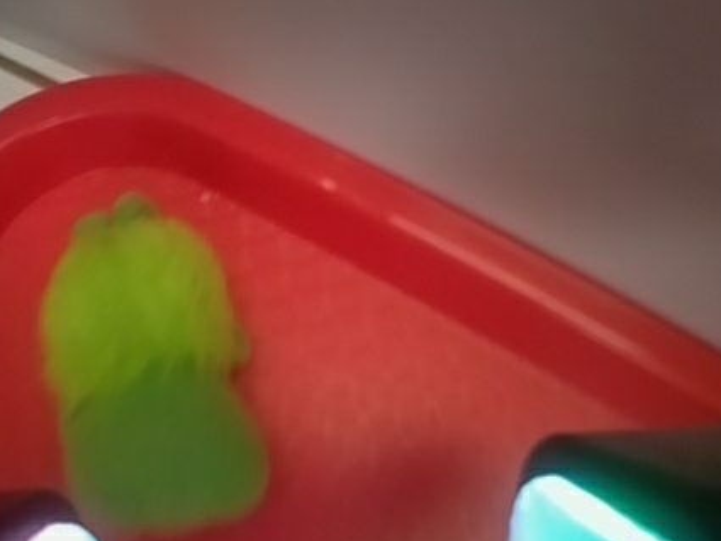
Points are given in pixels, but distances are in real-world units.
distance from point (46, 411) to point (302, 111) is roughly 100 millimetres
distance from point (438, 328) to point (77, 365) is roughly 86 millimetres
distance from point (472, 477) to point (128, 173) is roughly 123 millimetres
